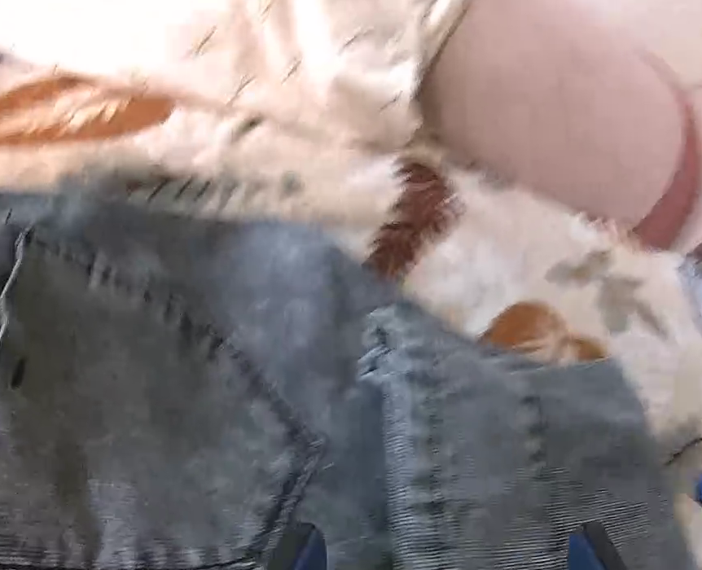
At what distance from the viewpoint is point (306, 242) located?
222 mm

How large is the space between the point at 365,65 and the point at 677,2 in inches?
25.44

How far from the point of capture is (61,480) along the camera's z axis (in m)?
0.113

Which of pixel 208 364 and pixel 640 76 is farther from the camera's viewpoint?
pixel 640 76

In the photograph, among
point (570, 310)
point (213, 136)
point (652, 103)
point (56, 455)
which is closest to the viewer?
point (56, 455)

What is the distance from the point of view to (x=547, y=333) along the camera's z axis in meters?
0.320

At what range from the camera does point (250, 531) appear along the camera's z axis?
0.446ft

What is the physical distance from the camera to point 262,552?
13.3cm

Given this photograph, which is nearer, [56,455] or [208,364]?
[56,455]

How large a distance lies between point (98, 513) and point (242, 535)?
0.147 feet

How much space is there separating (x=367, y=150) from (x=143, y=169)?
185 millimetres

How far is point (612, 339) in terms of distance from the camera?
0.362 meters

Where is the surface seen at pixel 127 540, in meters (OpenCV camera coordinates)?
(-0.064, 0.064, 0.114)

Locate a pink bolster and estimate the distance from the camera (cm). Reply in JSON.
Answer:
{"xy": [567, 111], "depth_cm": 47.7}

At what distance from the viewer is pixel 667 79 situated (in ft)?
2.280

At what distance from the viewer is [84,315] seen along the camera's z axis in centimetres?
14.3

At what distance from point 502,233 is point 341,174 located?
14.4 centimetres

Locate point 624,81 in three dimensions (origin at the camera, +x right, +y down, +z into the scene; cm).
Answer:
(29.9, -26.0, 49.4)
